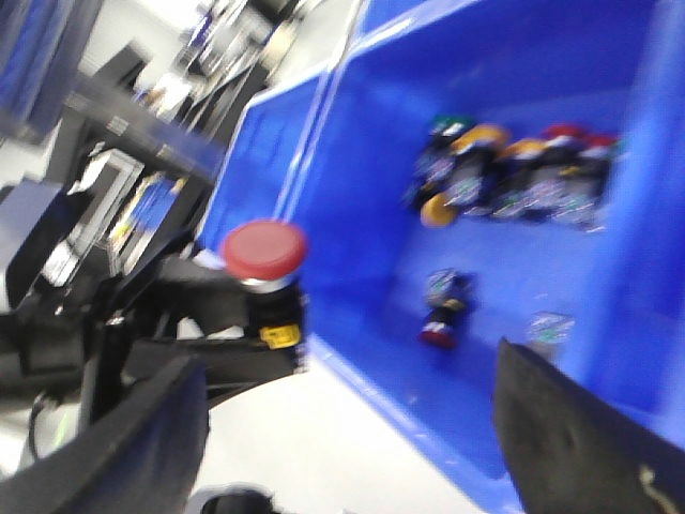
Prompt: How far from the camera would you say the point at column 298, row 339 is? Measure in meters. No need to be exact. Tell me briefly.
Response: 0.26 metres or so.

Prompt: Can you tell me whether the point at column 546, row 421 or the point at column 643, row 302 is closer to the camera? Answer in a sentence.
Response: The closer one is the point at column 546, row 421.

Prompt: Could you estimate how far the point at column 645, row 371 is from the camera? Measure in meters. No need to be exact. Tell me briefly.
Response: Looks like 0.24 metres.

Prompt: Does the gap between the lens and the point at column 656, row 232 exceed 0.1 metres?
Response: yes

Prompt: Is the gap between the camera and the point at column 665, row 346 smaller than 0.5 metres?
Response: yes

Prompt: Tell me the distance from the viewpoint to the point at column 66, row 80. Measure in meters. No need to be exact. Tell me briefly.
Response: 0.91 metres or so.

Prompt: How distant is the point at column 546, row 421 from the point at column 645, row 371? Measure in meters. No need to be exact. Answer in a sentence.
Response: I get 0.18 metres.

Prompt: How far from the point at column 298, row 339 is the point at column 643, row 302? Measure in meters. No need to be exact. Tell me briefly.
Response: About 0.16 metres.

